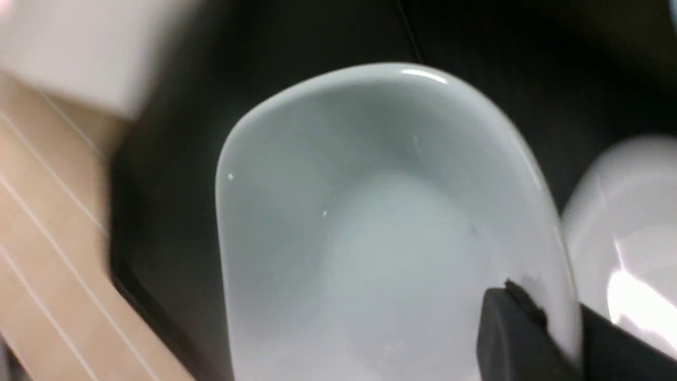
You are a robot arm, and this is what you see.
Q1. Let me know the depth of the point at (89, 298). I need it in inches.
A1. About 15.0 inches.

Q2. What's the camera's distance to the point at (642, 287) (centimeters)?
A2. About 27.5 centimeters.

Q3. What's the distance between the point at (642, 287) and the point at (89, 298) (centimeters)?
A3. About 38.9 centimeters.

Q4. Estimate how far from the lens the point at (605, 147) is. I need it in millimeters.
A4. About 298 millimeters.

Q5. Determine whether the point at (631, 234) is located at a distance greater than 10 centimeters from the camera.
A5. Yes.

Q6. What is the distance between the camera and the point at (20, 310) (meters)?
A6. About 0.385 meters.

